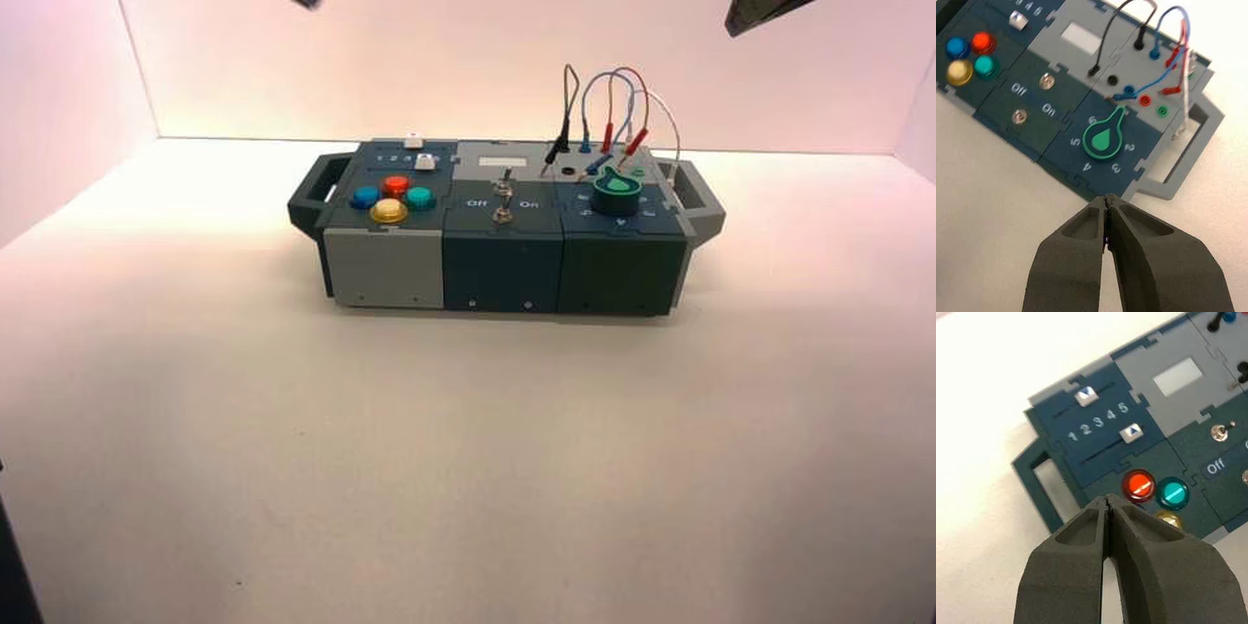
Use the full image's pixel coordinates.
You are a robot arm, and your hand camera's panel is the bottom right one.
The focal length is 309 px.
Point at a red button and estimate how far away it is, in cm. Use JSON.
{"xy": [1138, 486], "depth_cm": 29.3}
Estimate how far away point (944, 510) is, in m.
0.378
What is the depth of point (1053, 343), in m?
0.421
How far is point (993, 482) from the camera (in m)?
0.386
